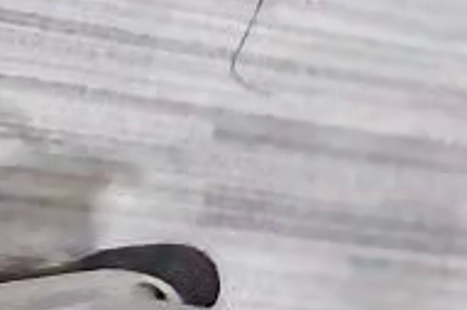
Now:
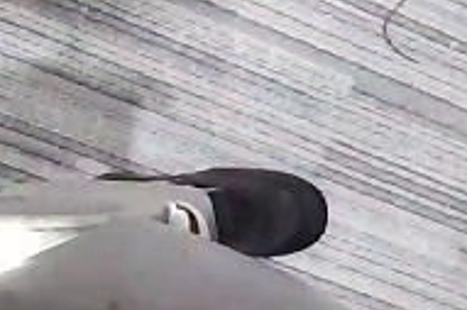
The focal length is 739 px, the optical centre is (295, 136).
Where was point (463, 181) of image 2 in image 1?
[339, 195]
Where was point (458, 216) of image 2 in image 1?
[342, 228]
